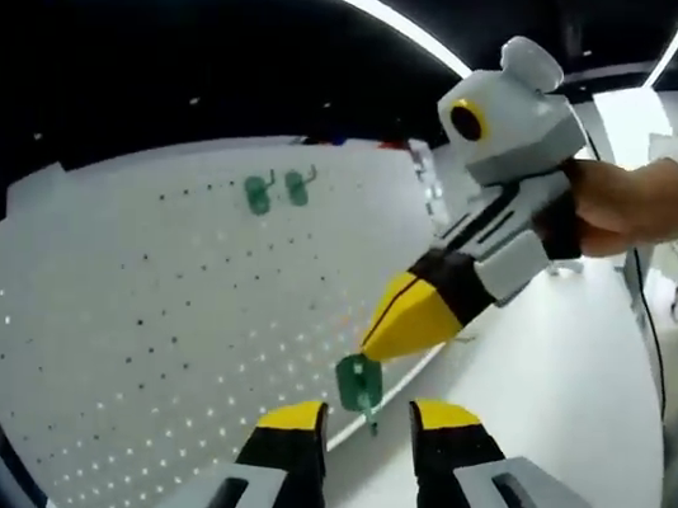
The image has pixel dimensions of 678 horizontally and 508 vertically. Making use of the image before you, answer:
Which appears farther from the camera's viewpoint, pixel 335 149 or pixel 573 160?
pixel 335 149

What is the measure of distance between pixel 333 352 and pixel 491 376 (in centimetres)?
22.9

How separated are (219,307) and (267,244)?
84 mm

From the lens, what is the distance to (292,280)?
29.3 cm

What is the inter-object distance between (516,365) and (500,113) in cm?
35.5

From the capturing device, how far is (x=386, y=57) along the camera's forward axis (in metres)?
2.464

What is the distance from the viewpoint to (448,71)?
2.942 m

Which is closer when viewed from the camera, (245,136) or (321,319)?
(321,319)

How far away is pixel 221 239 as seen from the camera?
0.818 ft

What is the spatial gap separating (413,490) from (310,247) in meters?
0.288

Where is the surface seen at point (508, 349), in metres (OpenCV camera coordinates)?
(0.272, 0.152, 0.353)

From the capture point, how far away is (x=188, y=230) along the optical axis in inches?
9.03

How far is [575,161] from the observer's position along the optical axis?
0.318 feet

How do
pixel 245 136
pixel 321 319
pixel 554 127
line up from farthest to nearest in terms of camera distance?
pixel 245 136 > pixel 321 319 > pixel 554 127

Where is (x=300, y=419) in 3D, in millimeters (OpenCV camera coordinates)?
(-15, 59, 84)

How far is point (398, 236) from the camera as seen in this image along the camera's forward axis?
41.7 centimetres

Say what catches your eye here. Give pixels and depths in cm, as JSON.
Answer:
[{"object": "white pegboard mounting plate", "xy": [145, 346], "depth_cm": 18.5}, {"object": "small green hook assembly", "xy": [358, 382], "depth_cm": 12.7}, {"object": "white table", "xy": [551, 422], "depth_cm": 17.6}]

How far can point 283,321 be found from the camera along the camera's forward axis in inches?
10.94
